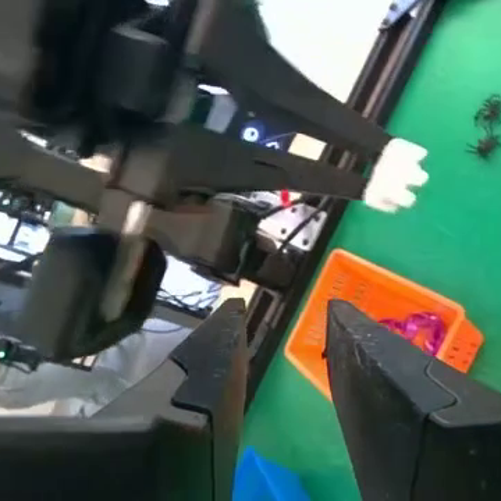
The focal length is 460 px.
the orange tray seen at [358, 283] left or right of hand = right
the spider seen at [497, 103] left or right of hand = right
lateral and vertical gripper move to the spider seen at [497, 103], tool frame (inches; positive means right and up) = [8.2, 1.4]
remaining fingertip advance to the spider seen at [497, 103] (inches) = 13.0
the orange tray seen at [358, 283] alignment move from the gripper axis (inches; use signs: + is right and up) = [3.6, -5.1]
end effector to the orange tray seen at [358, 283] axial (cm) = 30.2
